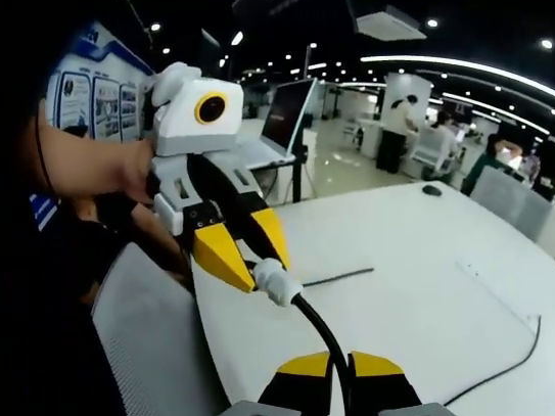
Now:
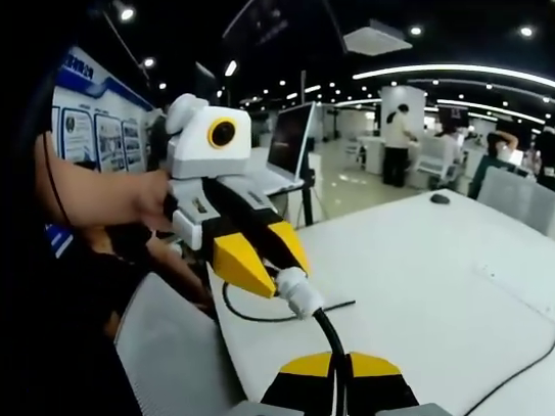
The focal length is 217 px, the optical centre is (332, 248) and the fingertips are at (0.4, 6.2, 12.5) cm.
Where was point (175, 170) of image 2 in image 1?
[159, 146]
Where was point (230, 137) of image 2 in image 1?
[219, 113]
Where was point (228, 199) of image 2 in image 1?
[213, 179]
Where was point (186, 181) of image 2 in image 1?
[170, 158]
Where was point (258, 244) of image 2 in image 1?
[238, 234]
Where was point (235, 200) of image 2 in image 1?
[220, 181]
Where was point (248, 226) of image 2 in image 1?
[231, 213]
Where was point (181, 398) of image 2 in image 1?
[155, 372]
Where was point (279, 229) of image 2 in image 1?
[262, 217]
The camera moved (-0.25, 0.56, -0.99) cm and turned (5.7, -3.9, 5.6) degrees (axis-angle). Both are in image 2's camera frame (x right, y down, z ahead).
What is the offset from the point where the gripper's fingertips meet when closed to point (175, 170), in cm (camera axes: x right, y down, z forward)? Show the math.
Same point in image 1: (159, 146)
Lens distortion: too large to triangulate
Depth ~ 13.2 cm
Right of the camera ~ -12.7 cm
Down from the camera ~ -6.3 cm
Offset = (right, down, depth) - fingertips = (-12.7, -6.3, 13.2) - (0.4, 6.2, 12.5) = (-13.1, -12.5, 0.7) cm
Would the fingertips close on that exact spot? no
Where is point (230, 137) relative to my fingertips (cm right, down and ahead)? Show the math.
Same point in image 1: (219, 113)
Lens distortion: too large to triangulate
Depth ~ 15.0 cm
Right of the camera ~ -8.6 cm
Down from the camera ~ -9.3 cm
Offset = (right, down, depth) - fingertips = (-8.6, -9.3, 15.0) - (0.4, 6.2, 12.5) = (-9.0, -15.5, 2.5) cm
Would the fingertips close on that exact spot? no
